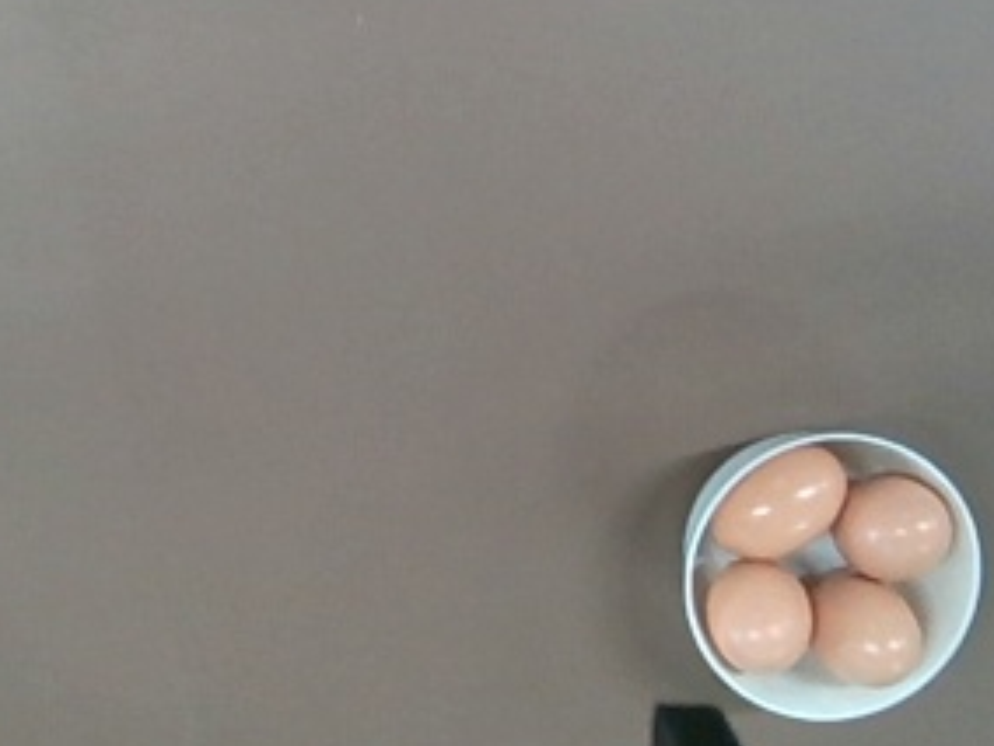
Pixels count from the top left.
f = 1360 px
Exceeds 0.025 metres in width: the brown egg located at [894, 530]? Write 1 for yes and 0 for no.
1

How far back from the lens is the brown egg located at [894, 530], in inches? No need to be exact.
21 inches

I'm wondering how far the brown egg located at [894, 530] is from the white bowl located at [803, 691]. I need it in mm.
76 millimetres

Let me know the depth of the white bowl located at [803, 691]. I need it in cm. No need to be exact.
55 centimetres

